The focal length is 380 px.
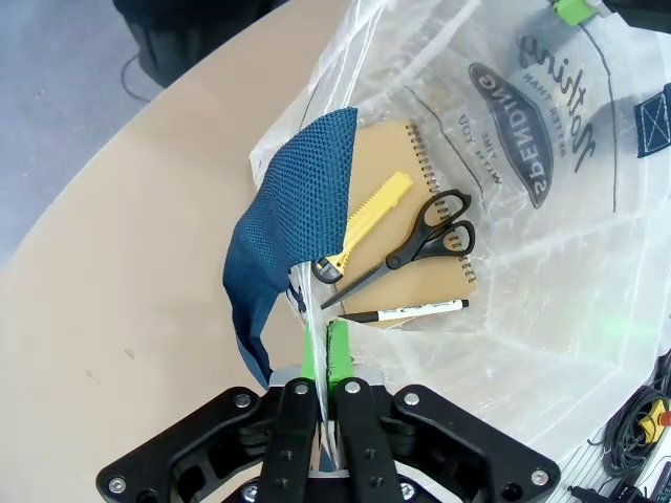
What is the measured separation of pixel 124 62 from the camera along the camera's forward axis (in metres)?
1.147

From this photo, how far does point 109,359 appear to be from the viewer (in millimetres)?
349

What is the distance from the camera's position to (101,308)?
0.353 metres

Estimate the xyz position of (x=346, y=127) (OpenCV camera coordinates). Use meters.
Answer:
(0.006, -0.039, 0.108)

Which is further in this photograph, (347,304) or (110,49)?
(110,49)

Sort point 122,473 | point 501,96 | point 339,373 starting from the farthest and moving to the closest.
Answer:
point 501,96
point 339,373
point 122,473

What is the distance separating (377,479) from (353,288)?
28.4 cm

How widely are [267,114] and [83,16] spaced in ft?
4.805

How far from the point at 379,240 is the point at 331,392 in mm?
261

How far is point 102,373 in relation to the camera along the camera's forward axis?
34.5cm

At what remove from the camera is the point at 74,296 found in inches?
13.69

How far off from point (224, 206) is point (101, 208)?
141 millimetres

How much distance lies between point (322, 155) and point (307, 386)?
0.069 meters

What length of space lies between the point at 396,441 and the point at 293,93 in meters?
0.408

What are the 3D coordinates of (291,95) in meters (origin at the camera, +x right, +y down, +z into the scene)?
(-0.042, -0.193, 0.419)

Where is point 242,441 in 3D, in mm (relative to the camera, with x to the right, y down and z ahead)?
(-24, 52, 99)

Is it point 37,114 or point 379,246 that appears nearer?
point 379,246

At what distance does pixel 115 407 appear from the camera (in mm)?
344

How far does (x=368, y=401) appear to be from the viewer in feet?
0.336

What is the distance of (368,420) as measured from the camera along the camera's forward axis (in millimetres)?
94

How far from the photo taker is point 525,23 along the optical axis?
21.9cm

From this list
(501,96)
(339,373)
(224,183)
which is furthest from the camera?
(224,183)
